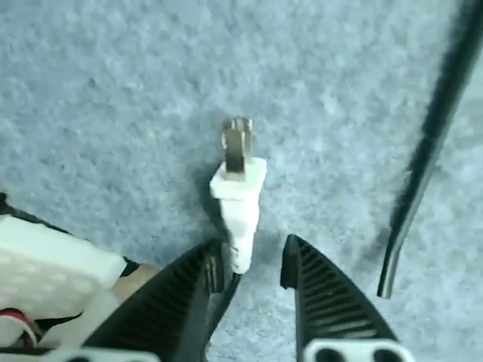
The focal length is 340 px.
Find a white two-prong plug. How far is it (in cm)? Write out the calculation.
Pixel: (237, 182)
Edge pixels: (211, 190), (258, 198)
Apparent span = √((258 − 211)² + (198 − 190)²) = 48 px
Physical span ≈ 1.5 cm
Distance from the camera = focal length × physical span / apparent span = 340 × 1.5 / 48 = 10.6 cm
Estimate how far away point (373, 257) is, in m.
0.126
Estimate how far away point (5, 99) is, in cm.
11.3
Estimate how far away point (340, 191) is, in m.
0.115
